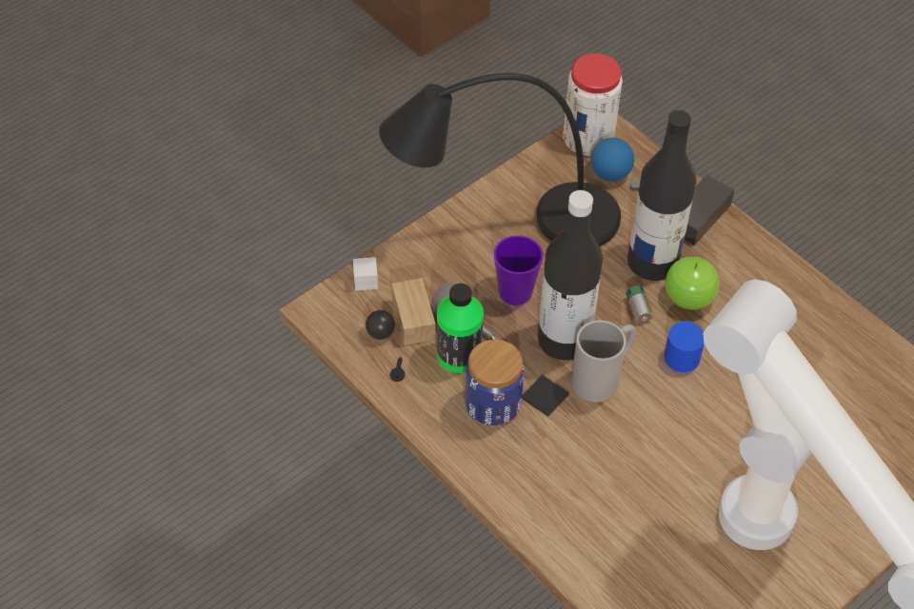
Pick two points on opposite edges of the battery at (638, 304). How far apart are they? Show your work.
True size ~ 5.5 cm
Edge pixels: (632, 286), (645, 321)
Size in pixels = sqrt((645 - 632)**2 + (321 - 286)**2) = 37 px
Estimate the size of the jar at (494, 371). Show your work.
True size ~ 11.8 cm
Edge pixels: (493, 425), (496, 340)
Size in pixels = sqrt((496 - 493)**2 + (425 - 340)**2) = 85 px
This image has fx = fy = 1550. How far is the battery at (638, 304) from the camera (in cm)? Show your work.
Depth = focal length * true size / size in pixels = 1550 * 5.5 / 37 = 230.4 cm
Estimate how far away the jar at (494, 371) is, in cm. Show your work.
Depth = focal length * true size / size in pixels = 1550 * 11.8 / 85 = 215.2 cm
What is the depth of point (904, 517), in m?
1.712
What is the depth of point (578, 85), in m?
2.301
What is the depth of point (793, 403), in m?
1.737
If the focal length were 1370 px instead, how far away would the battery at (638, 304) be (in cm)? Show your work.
Depth = focal length * true size / size in pixels = 1370 * 5.5 / 37 = 203.6 cm
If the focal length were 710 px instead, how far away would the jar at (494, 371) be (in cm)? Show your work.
Depth = focal length * true size / size in pixels = 710 * 11.8 / 85 = 98.6 cm
